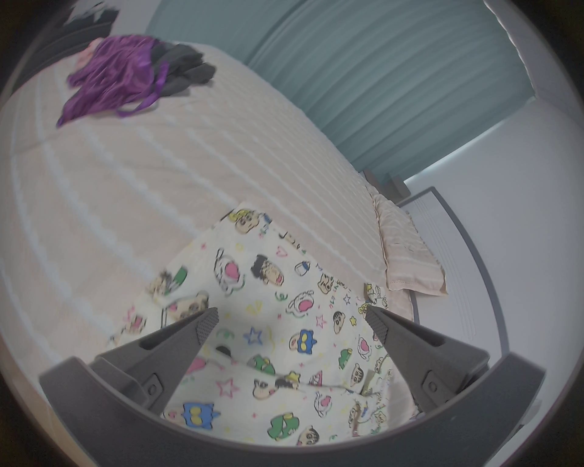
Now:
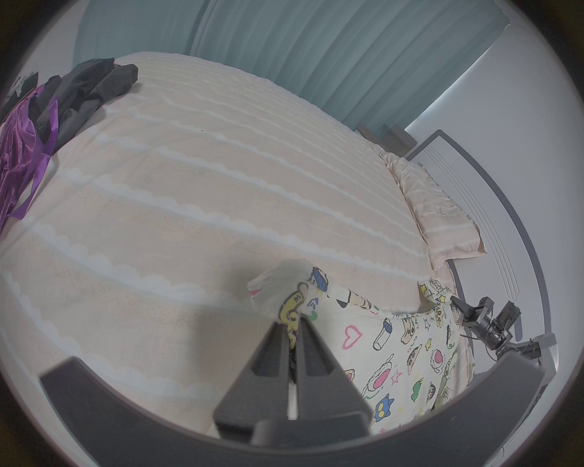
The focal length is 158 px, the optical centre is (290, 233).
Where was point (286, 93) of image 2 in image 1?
[310, 125]
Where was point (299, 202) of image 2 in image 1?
[287, 188]
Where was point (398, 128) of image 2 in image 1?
[398, 179]
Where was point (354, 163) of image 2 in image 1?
[341, 189]
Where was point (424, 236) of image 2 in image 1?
[386, 261]
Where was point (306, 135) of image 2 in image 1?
[310, 158]
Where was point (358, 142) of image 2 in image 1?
[355, 179]
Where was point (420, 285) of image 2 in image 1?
[366, 283]
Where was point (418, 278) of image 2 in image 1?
[365, 279]
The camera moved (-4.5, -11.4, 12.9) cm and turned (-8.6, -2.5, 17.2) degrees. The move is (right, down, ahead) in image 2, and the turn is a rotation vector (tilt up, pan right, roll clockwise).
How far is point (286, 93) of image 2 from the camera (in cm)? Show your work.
Same point in image 1: (310, 125)
Lens distortion: too large to triangulate
Estimated depth ≈ 63.2 cm
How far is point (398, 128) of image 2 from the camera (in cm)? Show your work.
Same point in image 1: (398, 179)
Lens distortion: too large to triangulate
Estimated depth ≈ 105.3 cm
